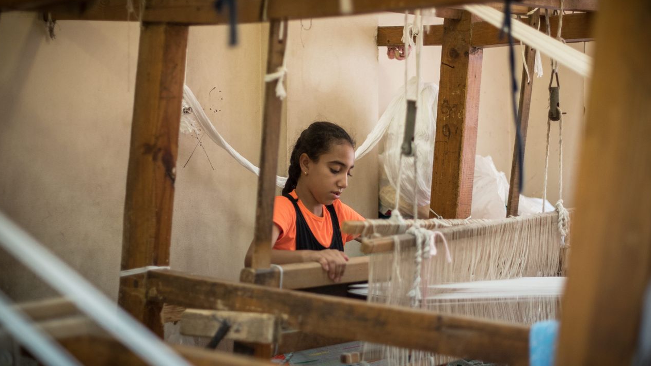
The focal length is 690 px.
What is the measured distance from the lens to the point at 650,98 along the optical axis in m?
1.03

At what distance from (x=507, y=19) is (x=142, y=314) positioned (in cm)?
153

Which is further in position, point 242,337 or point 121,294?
point 121,294

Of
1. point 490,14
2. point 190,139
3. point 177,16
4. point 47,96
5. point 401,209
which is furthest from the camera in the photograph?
point 401,209

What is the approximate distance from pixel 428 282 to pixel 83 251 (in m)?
1.89

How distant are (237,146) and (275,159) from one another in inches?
81.0

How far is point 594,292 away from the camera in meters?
1.08

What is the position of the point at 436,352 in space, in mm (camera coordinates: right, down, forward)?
(282, 432, 1760)

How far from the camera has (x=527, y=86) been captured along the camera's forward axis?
3.69 m

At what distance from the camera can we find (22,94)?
3171 millimetres

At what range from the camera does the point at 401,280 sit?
2.35 metres

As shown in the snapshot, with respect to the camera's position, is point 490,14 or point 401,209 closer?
point 490,14

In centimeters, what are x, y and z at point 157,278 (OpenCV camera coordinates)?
(-57, 32, 235)

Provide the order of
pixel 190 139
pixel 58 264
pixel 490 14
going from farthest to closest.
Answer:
pixel 190 139 > pixel 490 14 > pixel 58 264

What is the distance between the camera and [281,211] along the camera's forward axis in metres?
3.20

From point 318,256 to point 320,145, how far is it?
0.92 m

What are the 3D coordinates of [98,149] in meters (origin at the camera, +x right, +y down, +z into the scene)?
(-1.14, -0.17, 3.51)

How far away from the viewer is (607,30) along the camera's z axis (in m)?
1.07

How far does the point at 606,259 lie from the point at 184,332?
1356 millimetres

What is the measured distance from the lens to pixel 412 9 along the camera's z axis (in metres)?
1.73

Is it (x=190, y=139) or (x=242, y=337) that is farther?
(x=190, y=139)

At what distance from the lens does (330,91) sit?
15.1 feet

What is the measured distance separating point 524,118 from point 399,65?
5.44ft
